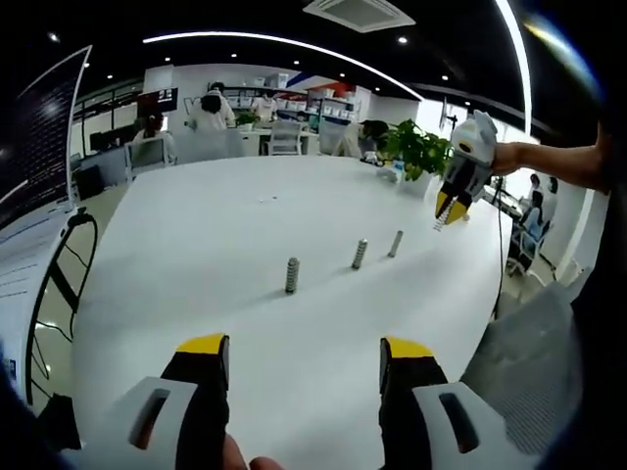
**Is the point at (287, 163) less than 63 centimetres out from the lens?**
no

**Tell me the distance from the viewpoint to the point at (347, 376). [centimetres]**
19.7 centimetres

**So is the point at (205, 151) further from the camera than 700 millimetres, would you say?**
yes

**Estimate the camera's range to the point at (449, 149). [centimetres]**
64.7 centimetres

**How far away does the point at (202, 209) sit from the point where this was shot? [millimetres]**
477 millimetres

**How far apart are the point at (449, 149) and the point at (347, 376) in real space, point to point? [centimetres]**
89.1 centimetres

